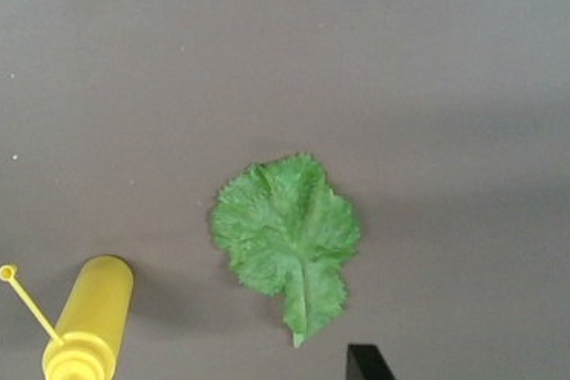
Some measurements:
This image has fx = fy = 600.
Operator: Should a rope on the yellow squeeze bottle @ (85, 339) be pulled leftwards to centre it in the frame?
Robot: No
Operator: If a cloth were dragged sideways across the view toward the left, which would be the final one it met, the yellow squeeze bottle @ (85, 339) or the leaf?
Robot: The yellow squeeze bottle
